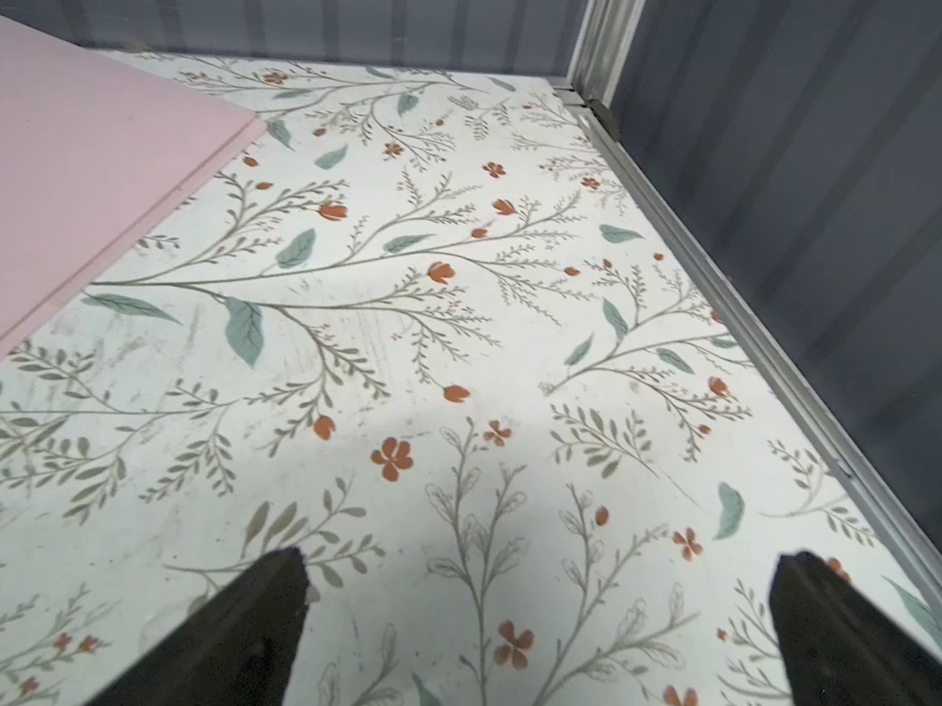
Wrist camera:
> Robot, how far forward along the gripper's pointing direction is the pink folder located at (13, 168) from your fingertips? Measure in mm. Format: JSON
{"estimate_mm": 178}
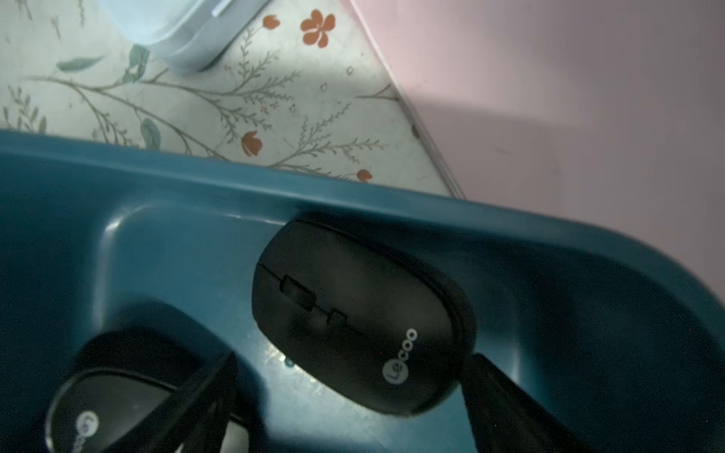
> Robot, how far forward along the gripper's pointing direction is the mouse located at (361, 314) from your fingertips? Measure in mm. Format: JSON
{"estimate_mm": 10}
